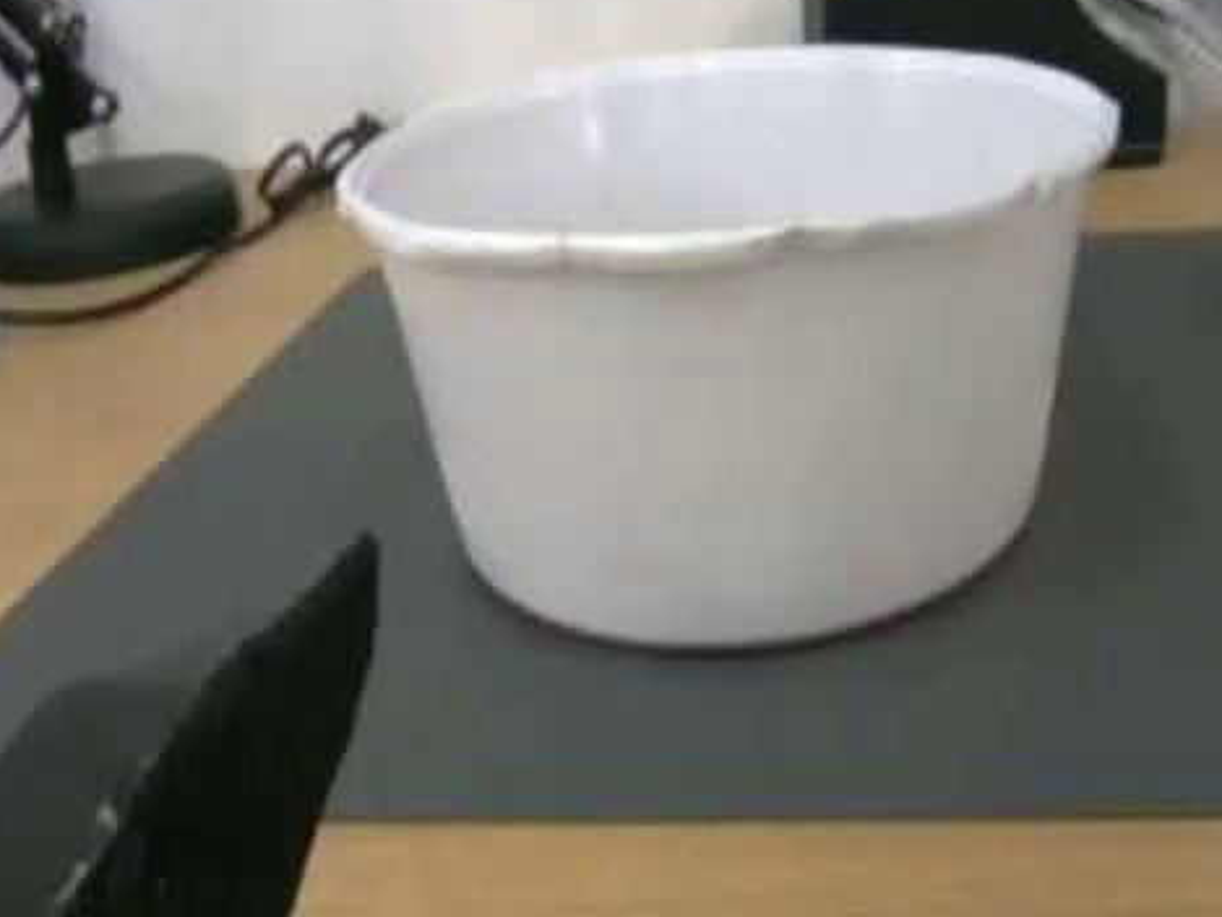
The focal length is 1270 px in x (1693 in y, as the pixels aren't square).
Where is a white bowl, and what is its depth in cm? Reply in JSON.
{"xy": [741, 332], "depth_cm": 30.1}
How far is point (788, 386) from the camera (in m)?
0.31
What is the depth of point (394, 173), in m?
0.39
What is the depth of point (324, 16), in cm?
86.8
